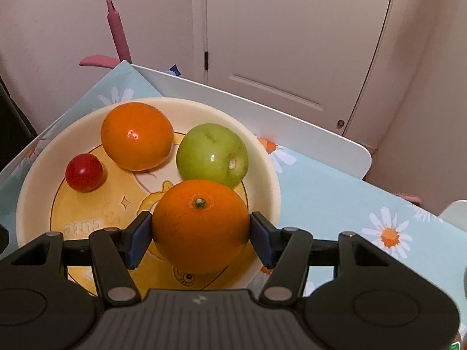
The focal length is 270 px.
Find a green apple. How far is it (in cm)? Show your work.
Pixel: (212, 152)
Opposite edges: (178, 148), (248, 160)
Apparent size = sqrt((248 - 178)**2 + (160 - 148)**2) = 71 px
Actual size ~ 5.2 cm
Distance = focal length * actual size / apparent size = 270 * 5.2 / 71 = 19.8 cm
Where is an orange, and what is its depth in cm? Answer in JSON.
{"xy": [199, 221], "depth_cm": 11.8}
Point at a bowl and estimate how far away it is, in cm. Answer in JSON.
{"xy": [47, 205], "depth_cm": 19.6}
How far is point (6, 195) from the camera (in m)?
0.191
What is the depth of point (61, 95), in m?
0.723
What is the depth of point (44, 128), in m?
0.710
